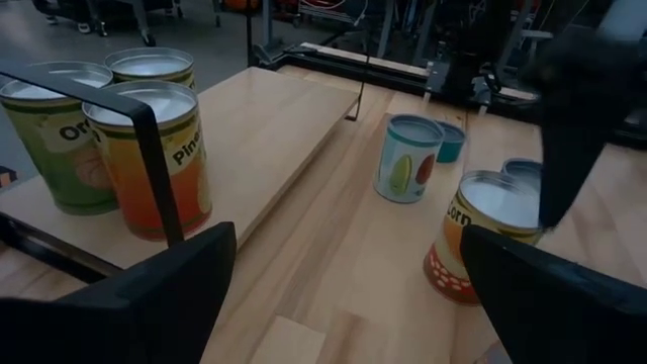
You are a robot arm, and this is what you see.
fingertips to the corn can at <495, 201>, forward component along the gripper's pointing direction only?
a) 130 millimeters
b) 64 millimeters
a)
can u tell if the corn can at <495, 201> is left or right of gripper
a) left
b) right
b)
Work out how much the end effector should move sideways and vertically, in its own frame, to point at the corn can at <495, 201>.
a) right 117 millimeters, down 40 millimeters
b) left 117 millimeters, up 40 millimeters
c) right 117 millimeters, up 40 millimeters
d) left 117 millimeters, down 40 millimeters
a)
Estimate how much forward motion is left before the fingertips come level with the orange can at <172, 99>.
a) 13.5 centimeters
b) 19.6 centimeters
a)
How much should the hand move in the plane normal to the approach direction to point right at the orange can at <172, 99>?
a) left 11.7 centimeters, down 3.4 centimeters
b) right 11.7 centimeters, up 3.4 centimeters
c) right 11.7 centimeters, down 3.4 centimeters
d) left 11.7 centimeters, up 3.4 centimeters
d)
